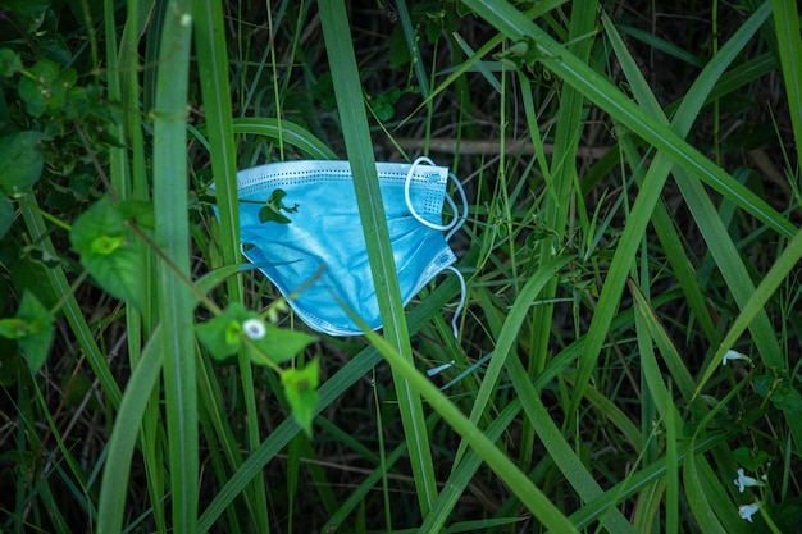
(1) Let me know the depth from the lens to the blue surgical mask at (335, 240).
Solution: 918 mm
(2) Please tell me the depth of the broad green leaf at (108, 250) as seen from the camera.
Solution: 677 mm
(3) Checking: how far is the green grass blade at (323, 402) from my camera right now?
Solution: 880 mm
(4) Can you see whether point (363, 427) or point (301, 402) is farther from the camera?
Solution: point (363, 427)
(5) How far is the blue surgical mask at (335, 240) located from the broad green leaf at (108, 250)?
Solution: 272 mm
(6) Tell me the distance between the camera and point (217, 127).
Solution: 767 mm
